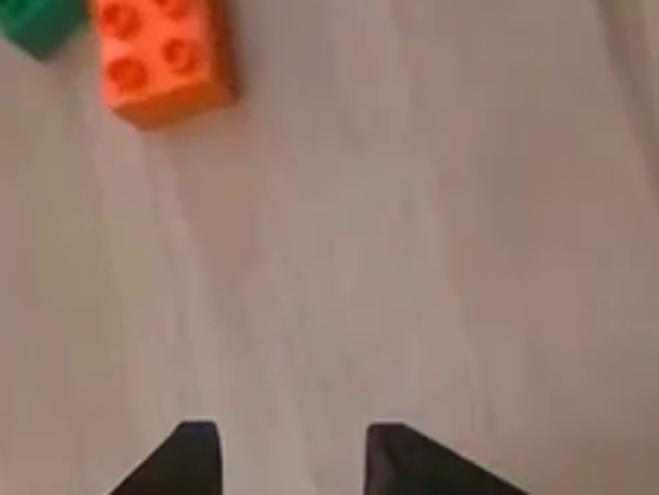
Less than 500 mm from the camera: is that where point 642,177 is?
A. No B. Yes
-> B
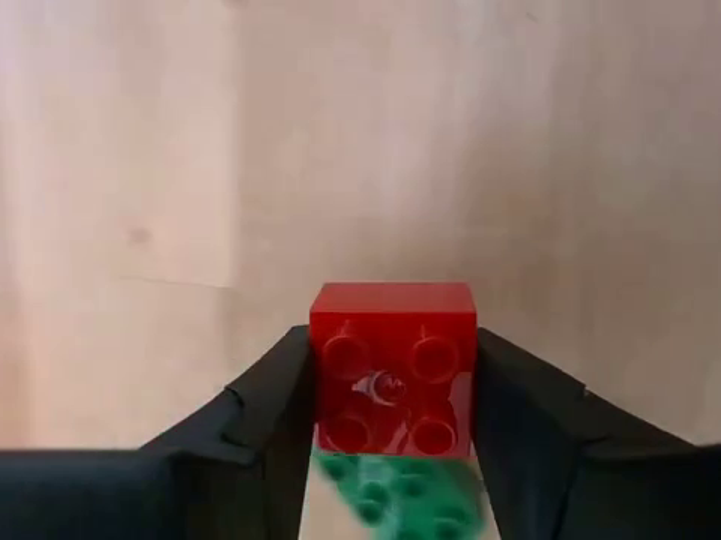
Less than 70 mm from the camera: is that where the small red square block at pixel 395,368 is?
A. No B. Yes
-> A
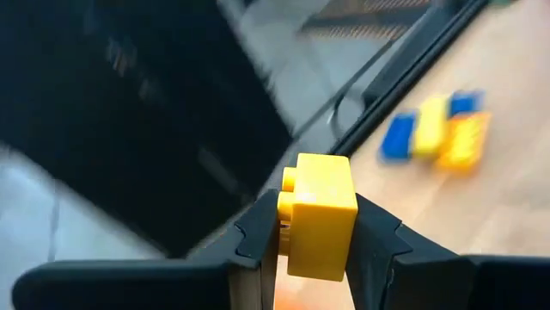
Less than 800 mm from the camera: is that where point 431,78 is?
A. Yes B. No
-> A
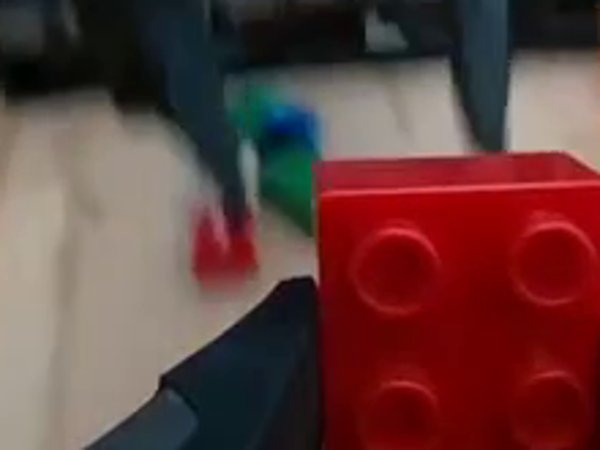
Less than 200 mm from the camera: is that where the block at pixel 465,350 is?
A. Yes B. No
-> A
